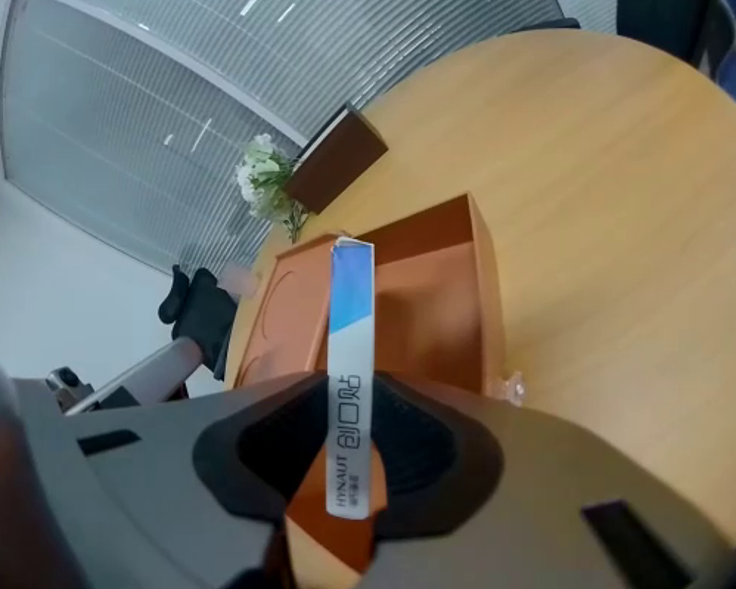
How far does the camera sit from the spot at [350, 371]?
~10.7 cm
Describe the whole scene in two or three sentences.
A gripper holds a slim white and blue box above a round wooden table. On the table are an open orange-brown box, a dark brown box-like object and some white flowers. Behind the table are a window or glass partition with blinds, a pale wall and a black chair.
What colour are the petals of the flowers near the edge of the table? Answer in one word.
White
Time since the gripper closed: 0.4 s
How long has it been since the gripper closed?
It has been 0.4 s since the gripper closed.
Which is more close to camera, the spot at pixel [143, 257] or the open box at [428, 304]?
the open box at [428, 304]
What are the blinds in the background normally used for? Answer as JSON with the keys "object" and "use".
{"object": "blinds", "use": "blocking light and giving privacy"}
So how far away from us is the spot at pixel [375, 149] in this picture?
~33.8 cm
